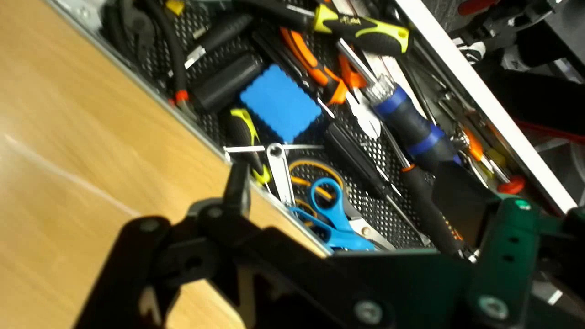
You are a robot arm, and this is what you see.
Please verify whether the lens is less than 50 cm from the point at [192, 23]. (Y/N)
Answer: Y.
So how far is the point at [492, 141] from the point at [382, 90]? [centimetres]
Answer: 15.5 cm.
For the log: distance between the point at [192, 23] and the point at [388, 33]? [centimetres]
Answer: 20.8 cm.
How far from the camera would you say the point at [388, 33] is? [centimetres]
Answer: 34.8 cm.
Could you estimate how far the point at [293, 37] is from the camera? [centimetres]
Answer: 35.9 cm.
